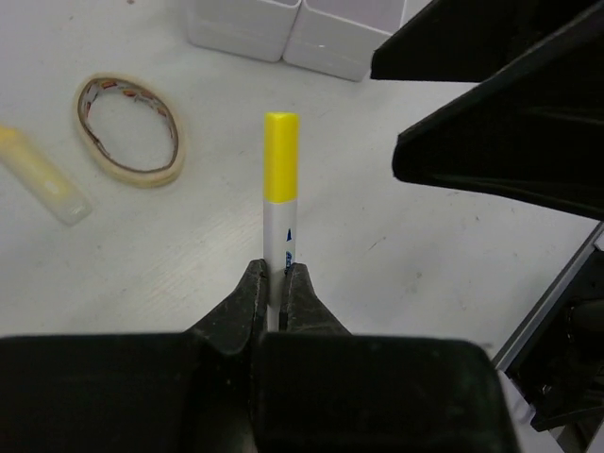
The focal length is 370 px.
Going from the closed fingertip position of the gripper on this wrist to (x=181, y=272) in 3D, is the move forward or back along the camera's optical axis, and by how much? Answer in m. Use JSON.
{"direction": "forward", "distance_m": 0.145}

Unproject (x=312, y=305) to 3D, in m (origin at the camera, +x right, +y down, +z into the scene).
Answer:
(0.005, 0.020, 0.098)

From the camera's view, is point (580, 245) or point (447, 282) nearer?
point (447, 282)

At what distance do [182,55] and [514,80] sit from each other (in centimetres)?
33.1

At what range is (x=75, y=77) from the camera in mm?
313

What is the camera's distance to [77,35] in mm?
324

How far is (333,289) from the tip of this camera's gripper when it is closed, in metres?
0.18

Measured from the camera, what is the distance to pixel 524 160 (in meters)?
0.10

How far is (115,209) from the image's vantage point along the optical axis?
0.963ft

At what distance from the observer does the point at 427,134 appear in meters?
0.10

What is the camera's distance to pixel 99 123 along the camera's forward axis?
30.9cm

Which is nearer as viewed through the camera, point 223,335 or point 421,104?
point 223,335

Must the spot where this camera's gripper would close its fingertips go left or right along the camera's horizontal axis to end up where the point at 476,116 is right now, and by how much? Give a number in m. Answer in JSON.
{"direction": "right", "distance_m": 0.052}

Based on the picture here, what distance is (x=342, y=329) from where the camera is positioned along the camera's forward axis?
0.08 metres

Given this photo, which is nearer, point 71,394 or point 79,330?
point 71,394

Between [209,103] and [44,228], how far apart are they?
172 mm

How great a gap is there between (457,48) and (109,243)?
26.5 cm

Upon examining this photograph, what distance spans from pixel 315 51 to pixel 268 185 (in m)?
0.28

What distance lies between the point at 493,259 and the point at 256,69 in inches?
12.21

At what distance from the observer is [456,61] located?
6.83 inches

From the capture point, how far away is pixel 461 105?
0.313 feet

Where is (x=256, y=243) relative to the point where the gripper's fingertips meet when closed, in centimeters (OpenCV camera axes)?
(-2.8, -0.6, 16.9)

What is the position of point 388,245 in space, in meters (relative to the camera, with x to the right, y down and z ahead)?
(0.089, 0.015, 0.353)

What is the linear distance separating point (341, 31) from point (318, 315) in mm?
314

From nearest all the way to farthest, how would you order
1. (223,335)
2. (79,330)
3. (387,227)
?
(223,335)
(79,330)
(387,227)

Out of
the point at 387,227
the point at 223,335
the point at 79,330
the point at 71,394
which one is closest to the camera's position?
the point at 71,394

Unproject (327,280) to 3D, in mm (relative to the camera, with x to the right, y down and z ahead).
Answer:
(28, 45, 327)
